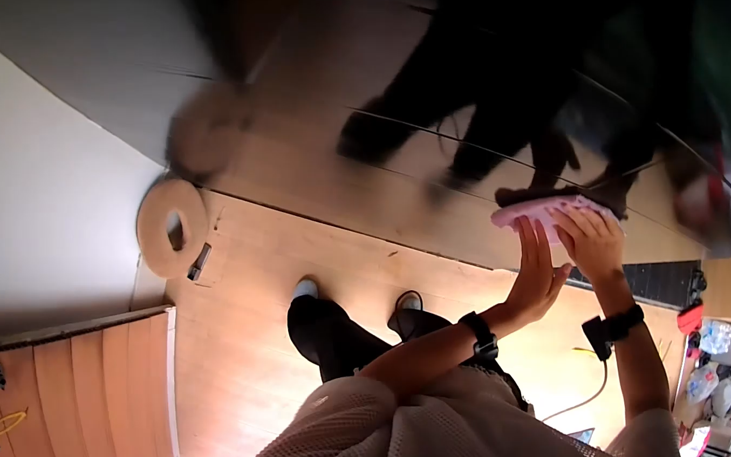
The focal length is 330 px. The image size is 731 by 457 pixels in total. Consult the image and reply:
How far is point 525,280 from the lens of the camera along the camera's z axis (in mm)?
435

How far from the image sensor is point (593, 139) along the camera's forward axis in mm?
1696

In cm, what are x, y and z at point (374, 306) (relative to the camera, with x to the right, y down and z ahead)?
(3.3, 29.8, 125.2)

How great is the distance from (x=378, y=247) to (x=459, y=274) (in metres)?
0.356

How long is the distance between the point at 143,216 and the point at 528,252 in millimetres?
1056

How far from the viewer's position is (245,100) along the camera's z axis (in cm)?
115.4

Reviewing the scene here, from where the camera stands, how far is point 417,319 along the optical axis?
117.5cm

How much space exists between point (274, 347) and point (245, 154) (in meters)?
0.779

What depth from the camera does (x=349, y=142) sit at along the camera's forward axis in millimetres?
1215

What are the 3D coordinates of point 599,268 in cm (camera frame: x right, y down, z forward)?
(32.4, 5.9, 37.5)

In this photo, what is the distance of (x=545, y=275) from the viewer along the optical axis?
0.411 meters

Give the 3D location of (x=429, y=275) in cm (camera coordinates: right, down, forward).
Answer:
(25.4, 19.1, 130.8)

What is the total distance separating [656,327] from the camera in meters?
1.386

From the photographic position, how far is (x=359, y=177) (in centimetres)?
129.3

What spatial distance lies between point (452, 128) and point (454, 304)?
80.5 centimetres

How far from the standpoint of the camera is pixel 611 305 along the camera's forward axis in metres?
0.354
